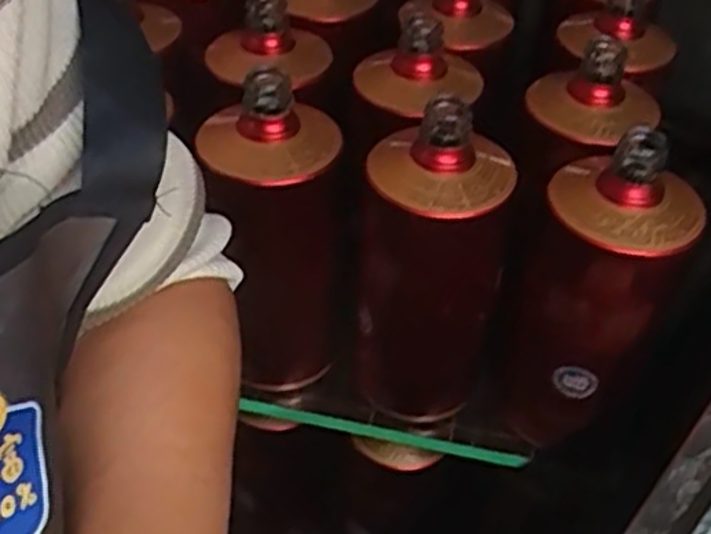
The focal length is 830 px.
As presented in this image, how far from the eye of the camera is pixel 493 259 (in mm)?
460

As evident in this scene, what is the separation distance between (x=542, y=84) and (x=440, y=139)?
0.138 metres

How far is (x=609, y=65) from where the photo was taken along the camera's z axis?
0.496 m

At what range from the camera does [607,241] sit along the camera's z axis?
41.5 cm

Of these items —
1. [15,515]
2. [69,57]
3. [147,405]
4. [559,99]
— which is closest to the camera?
[15,515]

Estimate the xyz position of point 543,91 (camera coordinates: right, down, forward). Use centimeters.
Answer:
(11.9, -11.1, 52.4)

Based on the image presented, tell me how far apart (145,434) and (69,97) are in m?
0.112

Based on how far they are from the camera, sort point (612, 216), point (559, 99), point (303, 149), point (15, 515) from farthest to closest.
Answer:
point (559, 99) > point (303, 149) > point (612, 216) > point (15, 515)

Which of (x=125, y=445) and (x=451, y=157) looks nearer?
(x=125, y=445)

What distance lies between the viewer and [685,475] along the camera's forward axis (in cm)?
34.9

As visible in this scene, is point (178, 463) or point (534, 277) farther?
point (534, 277)

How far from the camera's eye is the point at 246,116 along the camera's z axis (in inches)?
17.67

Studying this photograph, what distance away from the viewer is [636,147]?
41.3 centimetres

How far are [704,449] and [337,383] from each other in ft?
0.854

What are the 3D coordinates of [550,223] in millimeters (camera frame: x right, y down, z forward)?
(101, -22, 429)

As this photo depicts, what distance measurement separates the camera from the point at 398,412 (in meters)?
0.534

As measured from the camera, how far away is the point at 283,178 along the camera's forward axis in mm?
449

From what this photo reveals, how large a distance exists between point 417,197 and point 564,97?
0.142m

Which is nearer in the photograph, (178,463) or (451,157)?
(178,463)

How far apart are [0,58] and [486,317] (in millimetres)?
321

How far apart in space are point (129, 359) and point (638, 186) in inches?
10.16

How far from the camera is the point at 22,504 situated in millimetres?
217

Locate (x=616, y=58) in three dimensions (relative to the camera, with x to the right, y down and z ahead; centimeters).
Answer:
(15.7, -12.5, 49.8)
